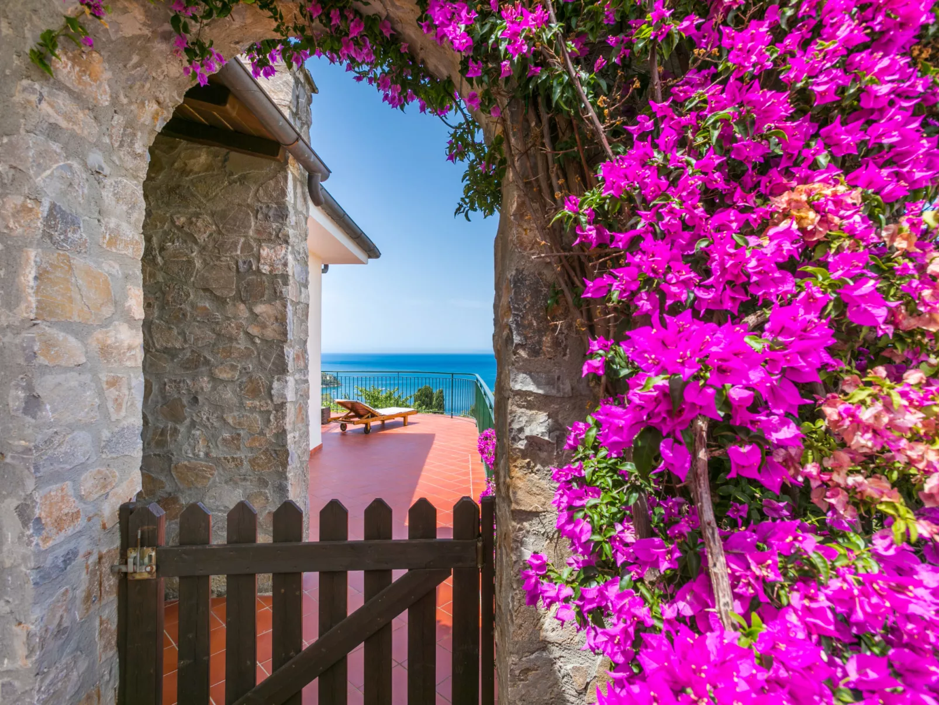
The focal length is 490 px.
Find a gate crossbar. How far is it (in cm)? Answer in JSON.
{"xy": [317, 556], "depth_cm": 135.4}
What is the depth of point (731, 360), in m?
0.765
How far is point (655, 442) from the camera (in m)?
0.798
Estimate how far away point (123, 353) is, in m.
1.394
